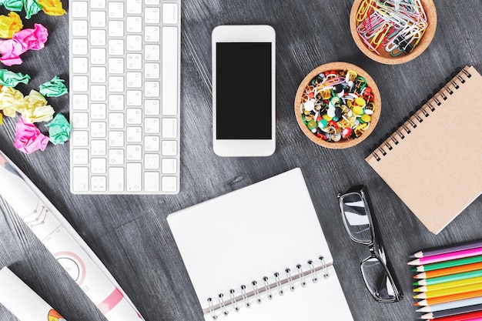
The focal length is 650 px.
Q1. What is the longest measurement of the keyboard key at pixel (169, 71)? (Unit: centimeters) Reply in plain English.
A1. Lengthwise, the keyboard key at pixel (169, 71) comes in at around 9.2 cm.

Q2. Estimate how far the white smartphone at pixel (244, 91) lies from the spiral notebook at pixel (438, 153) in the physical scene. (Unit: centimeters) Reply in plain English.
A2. Going straight from the spiral notebook at pixel (438, 153) to the white smartphone at pixel (244, 91) covers 21.3 cm.

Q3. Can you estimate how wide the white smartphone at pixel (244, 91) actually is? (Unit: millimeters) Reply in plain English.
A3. The white smartphone at pixel (244, 91) is approximately 65 mm in width.

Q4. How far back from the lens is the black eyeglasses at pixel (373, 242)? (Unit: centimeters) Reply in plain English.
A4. Seen from the camera, the black eyeglasses at pixel (373, 242) lies at a depth of 70.4 cm.

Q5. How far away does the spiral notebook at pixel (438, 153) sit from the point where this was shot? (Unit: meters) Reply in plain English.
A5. The distance from the camera to the spiral notebook at pixel (438, 153) is 0.684 m.

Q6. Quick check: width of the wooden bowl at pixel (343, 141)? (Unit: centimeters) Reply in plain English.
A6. The estimated width of the wooden bowl at pixel (343, 141) is 8.8 cm.

